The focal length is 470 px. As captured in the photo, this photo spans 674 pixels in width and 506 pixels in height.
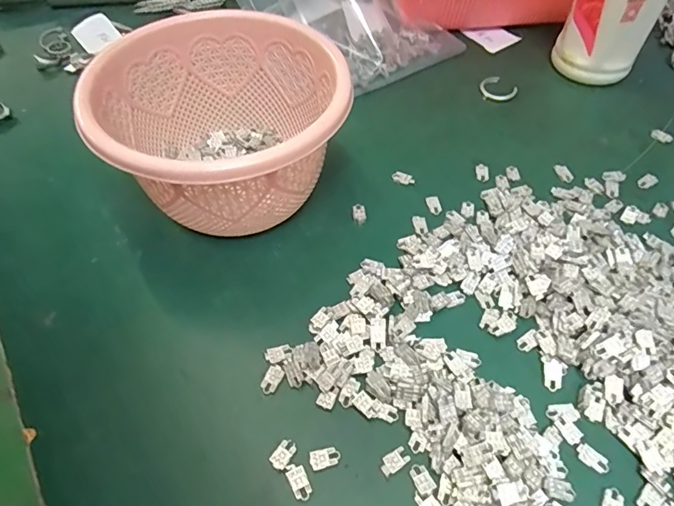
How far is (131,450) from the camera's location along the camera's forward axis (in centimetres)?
22.7

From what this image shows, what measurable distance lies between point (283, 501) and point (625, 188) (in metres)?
0.305

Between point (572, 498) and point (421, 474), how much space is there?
2.71 inches

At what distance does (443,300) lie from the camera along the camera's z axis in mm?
276

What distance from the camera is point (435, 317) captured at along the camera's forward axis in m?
0.274

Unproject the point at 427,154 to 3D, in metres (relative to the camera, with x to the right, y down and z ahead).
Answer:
(0.069, -0.075, 0.361)

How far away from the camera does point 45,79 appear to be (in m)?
0.422

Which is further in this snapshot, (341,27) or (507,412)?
(341,27)

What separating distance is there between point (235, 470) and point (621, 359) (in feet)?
0.665

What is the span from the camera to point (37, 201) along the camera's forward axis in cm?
33.3

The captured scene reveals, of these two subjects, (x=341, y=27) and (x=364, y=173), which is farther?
(x=341, y=27)

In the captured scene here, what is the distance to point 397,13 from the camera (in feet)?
1.475

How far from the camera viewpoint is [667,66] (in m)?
0.431

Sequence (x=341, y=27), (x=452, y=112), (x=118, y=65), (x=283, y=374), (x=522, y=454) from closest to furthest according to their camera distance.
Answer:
(x=522, y=454) < (x=283, y=374) < (x=118, y=65) < (x=452, y=112) < (x=341, y=27)

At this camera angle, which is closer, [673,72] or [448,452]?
[448,452]

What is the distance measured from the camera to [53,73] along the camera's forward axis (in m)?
0.423

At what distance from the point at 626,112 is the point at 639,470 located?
0.959ft

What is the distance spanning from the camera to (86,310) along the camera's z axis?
0.272 meters

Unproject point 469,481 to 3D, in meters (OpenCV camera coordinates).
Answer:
(0.059, 0.103, 0.212)

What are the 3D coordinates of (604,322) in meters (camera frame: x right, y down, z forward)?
(0.143, 0.037, 0.252)

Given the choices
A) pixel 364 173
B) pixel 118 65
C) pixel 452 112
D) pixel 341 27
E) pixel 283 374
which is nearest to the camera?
pixel 283 374

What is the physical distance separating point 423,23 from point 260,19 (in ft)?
0.697

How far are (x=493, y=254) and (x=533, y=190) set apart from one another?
78mm
